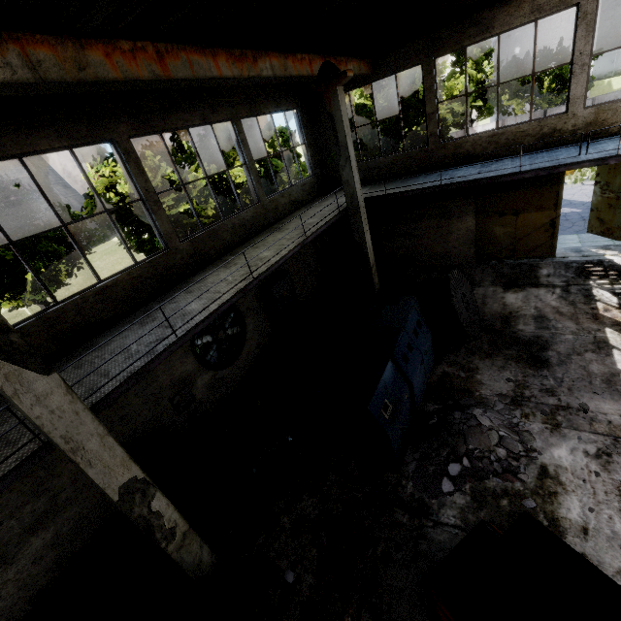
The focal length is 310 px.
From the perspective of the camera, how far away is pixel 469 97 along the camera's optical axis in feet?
88.2

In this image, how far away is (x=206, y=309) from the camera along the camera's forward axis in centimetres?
641

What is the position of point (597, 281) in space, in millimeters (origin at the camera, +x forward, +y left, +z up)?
(10156, -9379, 936)

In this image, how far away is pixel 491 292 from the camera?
11242 millimetres

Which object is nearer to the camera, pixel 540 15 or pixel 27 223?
pixel 540 15

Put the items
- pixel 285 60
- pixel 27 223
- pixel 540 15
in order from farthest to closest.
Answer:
1. pixel 27 223
2. pixel 540 15
3. pixel 285 60

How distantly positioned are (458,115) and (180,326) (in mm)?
33902

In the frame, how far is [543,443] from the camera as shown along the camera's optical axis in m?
6.29

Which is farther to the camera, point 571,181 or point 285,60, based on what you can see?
point 571,181

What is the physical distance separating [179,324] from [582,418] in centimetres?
853

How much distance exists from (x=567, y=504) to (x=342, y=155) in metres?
10.2

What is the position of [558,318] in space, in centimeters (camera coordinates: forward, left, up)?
(920, -734, -24)

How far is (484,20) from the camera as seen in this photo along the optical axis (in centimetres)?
937

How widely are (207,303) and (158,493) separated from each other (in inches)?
139

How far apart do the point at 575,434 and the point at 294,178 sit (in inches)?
1180

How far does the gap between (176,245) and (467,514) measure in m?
8.80

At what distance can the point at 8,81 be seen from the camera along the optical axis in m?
3.26

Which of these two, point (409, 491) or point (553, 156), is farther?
point (553, 156)

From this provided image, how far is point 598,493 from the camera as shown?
17.6 feet

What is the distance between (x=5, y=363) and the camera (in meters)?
3.32

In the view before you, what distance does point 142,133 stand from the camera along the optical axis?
7.45 metres

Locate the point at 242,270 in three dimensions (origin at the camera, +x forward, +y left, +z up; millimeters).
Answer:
(7984, 1759, 1035)

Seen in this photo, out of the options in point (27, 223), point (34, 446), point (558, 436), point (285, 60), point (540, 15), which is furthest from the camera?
point (27, 223)
